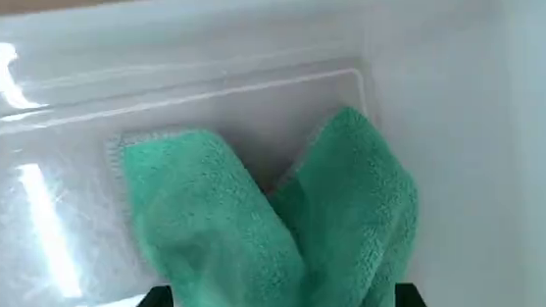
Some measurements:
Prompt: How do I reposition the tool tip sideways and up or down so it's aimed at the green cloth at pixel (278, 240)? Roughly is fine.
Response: 0cm to the left, 2cm up

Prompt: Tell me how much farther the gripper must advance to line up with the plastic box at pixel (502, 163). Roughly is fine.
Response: approximately 7cm

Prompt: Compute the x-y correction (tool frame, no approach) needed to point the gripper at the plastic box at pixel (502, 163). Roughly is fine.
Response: 12cm to the right, 4cm up

